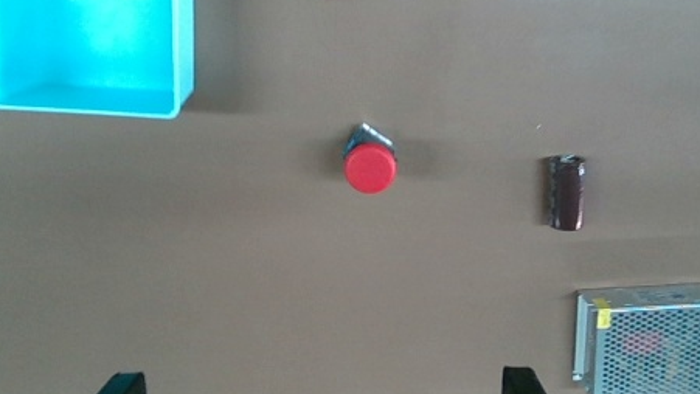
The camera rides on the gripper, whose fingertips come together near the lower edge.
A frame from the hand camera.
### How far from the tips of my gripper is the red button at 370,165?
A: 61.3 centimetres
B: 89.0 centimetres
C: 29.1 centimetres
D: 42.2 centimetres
C

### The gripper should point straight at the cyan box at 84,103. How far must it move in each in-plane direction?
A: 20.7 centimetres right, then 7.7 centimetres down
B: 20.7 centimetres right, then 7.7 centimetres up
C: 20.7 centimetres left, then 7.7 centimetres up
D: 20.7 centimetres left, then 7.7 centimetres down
C

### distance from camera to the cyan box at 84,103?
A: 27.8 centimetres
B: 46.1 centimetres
B

